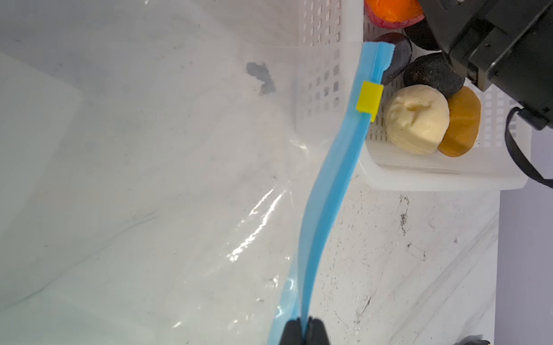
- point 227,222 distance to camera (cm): 24.2
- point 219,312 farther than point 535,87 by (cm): 7.7
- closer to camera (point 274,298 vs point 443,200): point 274,298
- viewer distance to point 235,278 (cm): 24.6
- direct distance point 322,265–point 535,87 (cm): 21.9
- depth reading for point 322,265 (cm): 29.8
